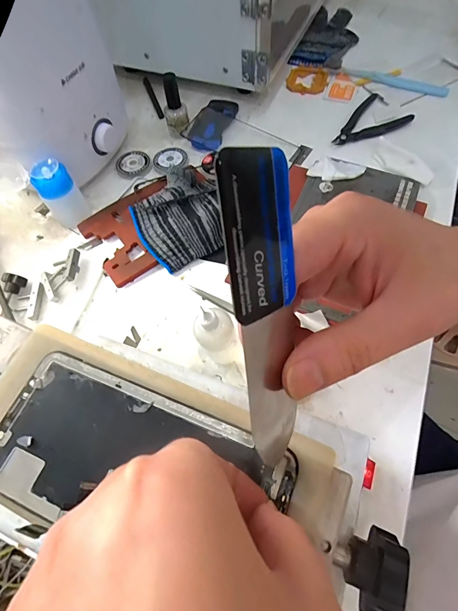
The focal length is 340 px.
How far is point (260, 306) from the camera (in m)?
0.122
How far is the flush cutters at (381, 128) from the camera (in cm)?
47.0
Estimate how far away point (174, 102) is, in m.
0.450
